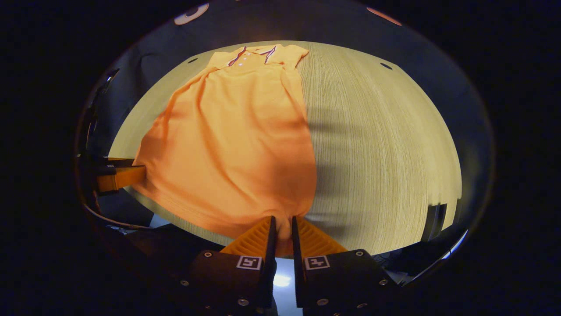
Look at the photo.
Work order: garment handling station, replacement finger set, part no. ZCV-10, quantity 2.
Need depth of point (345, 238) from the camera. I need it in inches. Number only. 4.8
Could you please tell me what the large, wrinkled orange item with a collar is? It is an orange polo-style shirt.
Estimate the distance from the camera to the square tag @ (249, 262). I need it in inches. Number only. 2.4
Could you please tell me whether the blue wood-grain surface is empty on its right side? The right side looks mostly clear, but the wood-grain surface is pale tan rather than blue.
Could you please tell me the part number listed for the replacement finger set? Part no. ZCV-10
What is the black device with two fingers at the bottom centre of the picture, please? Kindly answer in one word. Gripper
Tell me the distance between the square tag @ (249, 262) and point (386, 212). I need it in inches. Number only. 6.4
